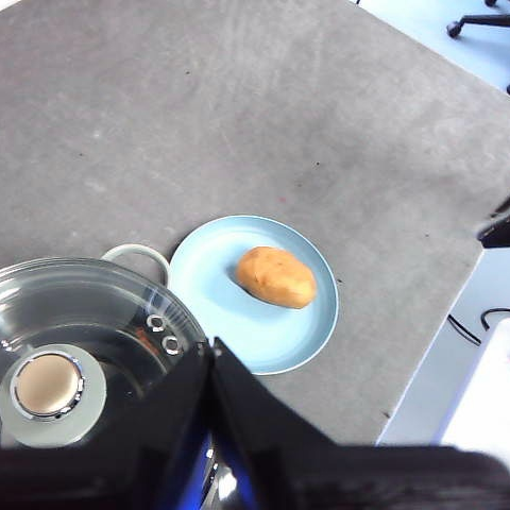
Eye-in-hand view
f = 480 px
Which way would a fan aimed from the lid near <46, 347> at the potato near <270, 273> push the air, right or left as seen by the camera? right
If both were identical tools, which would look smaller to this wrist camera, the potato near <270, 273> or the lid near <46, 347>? the potato
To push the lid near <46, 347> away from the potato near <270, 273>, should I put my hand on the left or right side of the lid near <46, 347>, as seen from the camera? right
